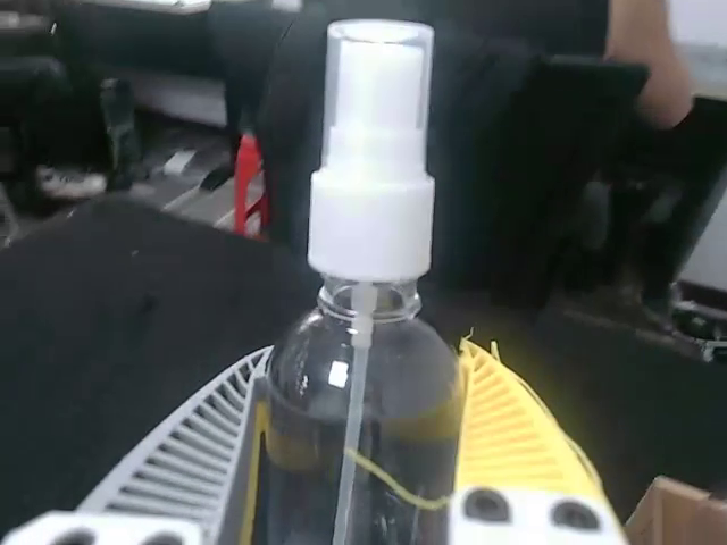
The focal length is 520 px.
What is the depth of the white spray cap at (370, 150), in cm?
9.7
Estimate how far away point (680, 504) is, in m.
0.225
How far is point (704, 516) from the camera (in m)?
0.218
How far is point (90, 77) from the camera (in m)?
1.696
